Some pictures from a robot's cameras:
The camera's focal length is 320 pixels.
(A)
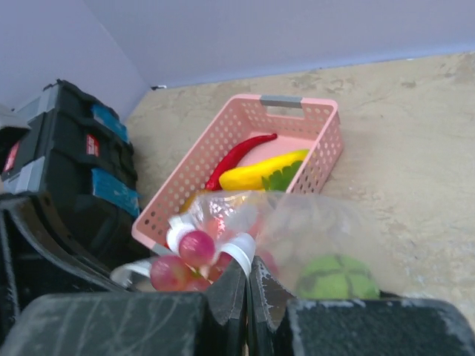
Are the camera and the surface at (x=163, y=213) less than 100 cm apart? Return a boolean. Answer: true
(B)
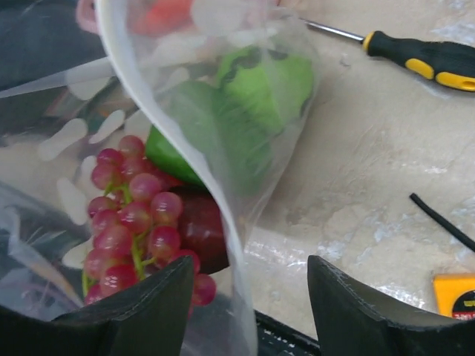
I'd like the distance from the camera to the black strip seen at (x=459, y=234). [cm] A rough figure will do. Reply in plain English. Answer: The black strip seen at (x=459, y=234) sits about 24 cm away.
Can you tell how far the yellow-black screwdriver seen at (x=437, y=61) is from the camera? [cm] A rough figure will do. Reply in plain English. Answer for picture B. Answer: That's 23 cm.
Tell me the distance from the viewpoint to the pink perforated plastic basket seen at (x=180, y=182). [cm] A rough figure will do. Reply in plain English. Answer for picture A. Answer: 52 cm from the camera.
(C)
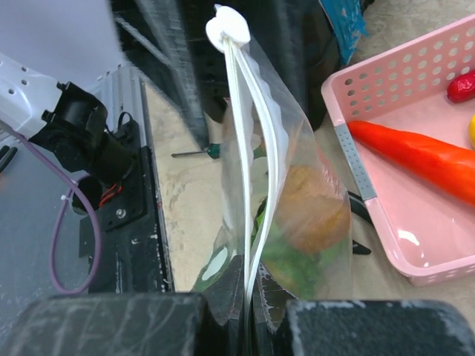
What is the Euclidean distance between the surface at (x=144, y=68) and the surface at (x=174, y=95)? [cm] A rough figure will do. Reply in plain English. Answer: I get 3 cm.
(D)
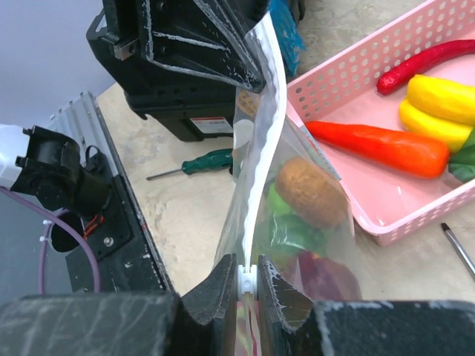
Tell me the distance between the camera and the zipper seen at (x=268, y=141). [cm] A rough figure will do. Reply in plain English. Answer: Roughly 17 cm.
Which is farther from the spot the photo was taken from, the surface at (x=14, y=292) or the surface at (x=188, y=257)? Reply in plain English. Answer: The surface at (x=14, y=292) is farther.
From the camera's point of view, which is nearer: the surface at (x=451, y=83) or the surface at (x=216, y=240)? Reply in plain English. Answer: The nearer one is the surface at (x=451, y=83).
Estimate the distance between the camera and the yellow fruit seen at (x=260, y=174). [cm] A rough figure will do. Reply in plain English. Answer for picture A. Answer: Depth: 45 cm.
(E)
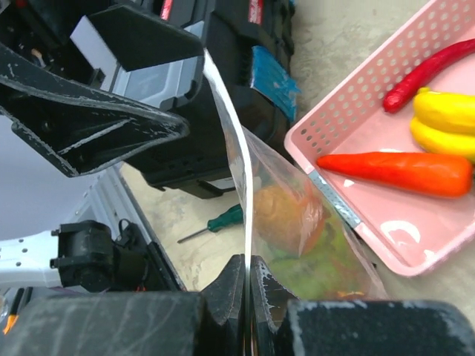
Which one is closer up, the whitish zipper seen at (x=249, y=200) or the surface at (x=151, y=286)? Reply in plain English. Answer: It looks like the whitish zipper seen at (x=249, y=200) is nearer.
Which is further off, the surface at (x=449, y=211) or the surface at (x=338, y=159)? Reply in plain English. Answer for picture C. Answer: That would be the surface at (x=338, y=159).
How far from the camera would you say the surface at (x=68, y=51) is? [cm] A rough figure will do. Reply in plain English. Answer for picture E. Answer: It's 25 cm away.
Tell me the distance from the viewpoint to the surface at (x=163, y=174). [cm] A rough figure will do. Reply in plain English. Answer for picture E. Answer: Roughly 43 cm from the viewpoint.
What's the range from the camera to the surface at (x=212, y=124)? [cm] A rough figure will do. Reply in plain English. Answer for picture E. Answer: I'd estimate 33 cm.
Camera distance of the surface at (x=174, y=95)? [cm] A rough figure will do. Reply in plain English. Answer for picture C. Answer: 16 cm, roughly.
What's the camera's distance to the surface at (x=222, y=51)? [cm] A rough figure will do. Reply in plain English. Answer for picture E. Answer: I'd estimate 36 cm.
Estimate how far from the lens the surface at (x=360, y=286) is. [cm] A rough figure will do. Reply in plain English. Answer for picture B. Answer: The camera is 10 cm from the surface at (x=360, y=286).
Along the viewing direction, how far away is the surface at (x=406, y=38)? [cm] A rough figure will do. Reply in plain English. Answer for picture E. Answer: I'd estimate 36 cm.
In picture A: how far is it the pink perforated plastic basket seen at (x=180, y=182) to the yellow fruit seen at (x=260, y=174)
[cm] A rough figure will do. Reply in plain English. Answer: That's roughly 14 cm.
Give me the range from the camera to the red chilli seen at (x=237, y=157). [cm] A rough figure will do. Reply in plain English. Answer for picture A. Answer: Approximately 58 cm.
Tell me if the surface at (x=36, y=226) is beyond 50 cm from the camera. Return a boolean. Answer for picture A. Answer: false
